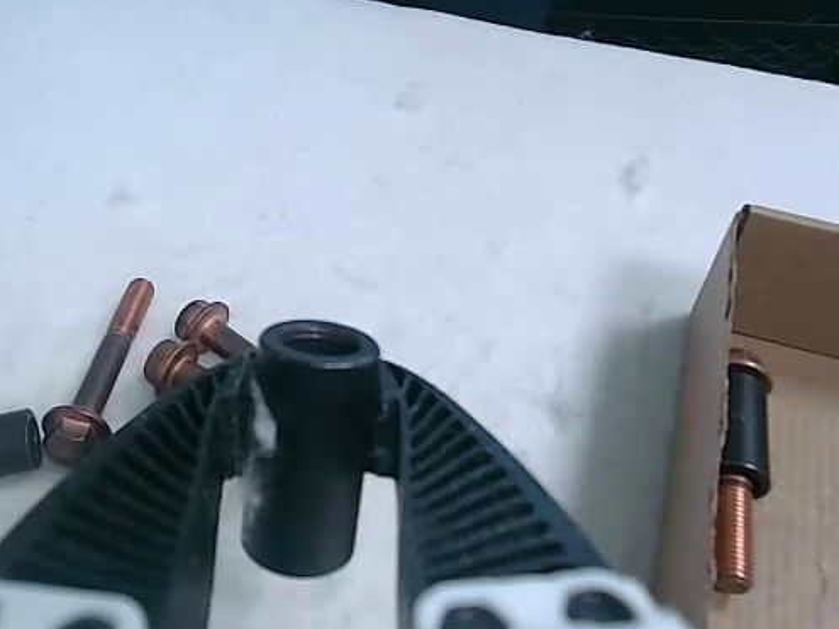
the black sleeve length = 4.4 centimeters.
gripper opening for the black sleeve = 2.0 centimeters.
